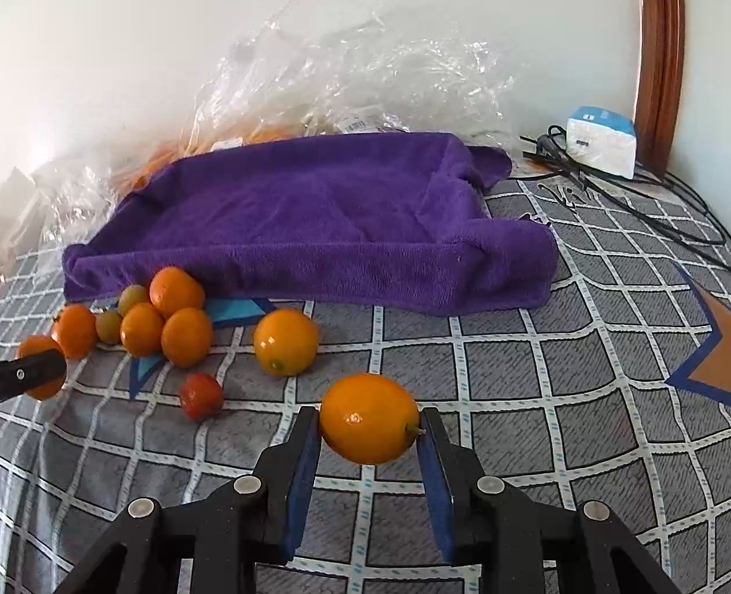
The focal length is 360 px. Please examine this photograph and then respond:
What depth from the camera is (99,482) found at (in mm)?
133

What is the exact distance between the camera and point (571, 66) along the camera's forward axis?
38.4 centimetres

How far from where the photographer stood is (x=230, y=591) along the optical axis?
0.039m

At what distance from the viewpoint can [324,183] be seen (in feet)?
1.076

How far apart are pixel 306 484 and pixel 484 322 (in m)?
0.140

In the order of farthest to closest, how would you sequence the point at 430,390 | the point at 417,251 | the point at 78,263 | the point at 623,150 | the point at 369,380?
the point at 623,150 → the point at 78,263 → the point at 417,251 → the point at 430,390 → the point at 369,380

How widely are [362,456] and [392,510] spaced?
0.046 metres

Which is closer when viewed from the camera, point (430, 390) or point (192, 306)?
point (430, 390)

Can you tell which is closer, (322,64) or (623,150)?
(623,150)

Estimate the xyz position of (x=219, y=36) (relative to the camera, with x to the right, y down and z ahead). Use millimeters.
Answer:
(-210, -384, 386)

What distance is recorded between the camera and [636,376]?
0.465 ft

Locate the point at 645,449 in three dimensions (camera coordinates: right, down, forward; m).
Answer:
(0.123, 0.063, 0.109)

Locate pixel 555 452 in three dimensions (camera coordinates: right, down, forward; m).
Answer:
(0.083, 0.066, 0.129)

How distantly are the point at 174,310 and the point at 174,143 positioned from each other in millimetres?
374

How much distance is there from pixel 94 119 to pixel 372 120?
20.29 inches

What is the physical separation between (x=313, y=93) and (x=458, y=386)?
1.366 feet

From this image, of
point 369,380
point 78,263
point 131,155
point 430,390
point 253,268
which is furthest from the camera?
point 131,155

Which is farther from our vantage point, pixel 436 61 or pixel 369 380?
pixel 436 61

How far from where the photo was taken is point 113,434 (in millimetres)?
155

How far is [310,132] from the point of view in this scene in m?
0.389

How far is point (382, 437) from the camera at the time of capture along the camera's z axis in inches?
3.76

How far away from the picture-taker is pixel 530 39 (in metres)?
0.370

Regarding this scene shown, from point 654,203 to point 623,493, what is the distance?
0.324 m
